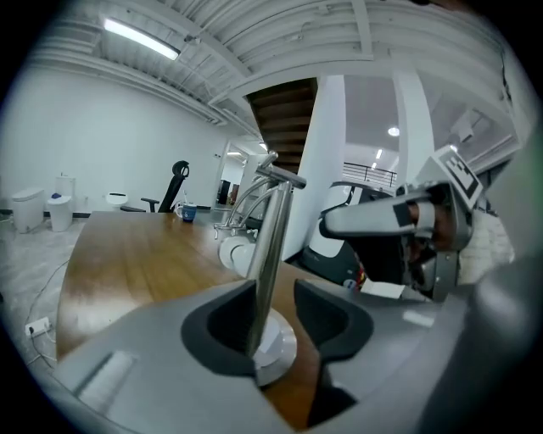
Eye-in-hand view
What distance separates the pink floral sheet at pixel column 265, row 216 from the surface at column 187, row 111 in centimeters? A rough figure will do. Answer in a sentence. No pink floral sheet in view, so I can't say.
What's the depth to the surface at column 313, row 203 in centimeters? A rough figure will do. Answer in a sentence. The surface at column 313, row 203 sits about 142 cm away.
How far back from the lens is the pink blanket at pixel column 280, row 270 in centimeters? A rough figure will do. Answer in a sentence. This image doesn't seem to have a pink blanket in it.
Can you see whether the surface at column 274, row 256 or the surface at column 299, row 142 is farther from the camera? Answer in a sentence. The surface at column 299, row 142 is the farther one.
